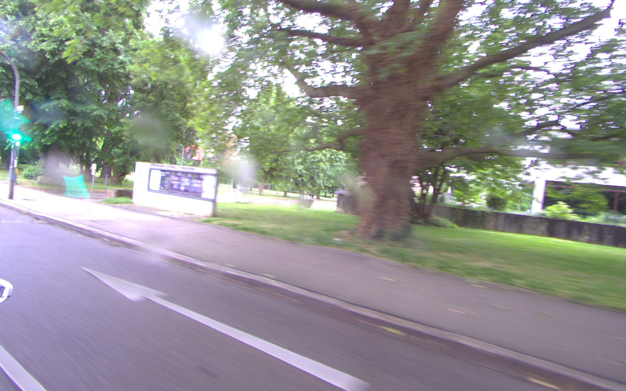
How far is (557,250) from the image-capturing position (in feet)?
44.5

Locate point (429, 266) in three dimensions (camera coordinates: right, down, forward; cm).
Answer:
(257, 133, 718)

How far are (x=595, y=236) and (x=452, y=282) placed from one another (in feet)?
66.1

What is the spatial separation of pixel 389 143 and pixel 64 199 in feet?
49.1

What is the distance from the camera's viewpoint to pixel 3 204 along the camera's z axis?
11485 millimetres

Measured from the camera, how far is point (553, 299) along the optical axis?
578 cm

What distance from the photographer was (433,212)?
883 inches

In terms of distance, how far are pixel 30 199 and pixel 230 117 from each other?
35.8ft

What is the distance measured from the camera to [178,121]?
22.6 metres

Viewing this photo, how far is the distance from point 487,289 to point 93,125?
2617 cm

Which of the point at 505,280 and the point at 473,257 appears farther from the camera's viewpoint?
the point at 473,257

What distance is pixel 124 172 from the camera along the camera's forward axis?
25.8 metres

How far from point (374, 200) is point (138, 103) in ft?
68.1

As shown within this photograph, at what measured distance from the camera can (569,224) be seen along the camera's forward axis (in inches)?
808

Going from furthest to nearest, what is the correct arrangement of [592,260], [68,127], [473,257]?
[68,127]
[592,260]
[473,257]

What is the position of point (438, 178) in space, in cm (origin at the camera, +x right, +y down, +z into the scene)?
(822, -168, 2141)

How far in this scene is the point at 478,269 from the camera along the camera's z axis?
23.0ft

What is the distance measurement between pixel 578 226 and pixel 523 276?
60.1 feet

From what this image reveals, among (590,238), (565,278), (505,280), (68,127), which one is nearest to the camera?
(505,280)

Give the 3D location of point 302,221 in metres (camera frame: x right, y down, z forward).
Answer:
(-0.54, 0.73, 13.95)

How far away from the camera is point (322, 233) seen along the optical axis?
1003 centimetres

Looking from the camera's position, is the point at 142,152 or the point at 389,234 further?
the point at 142,152

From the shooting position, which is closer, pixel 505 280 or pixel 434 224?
pixel 505 280
